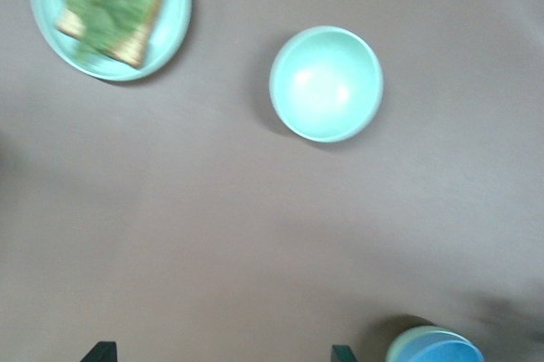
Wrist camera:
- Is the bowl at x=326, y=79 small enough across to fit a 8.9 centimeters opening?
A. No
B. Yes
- A. No
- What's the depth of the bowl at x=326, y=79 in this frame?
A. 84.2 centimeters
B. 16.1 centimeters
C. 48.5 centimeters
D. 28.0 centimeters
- C. 48.5 centimeters
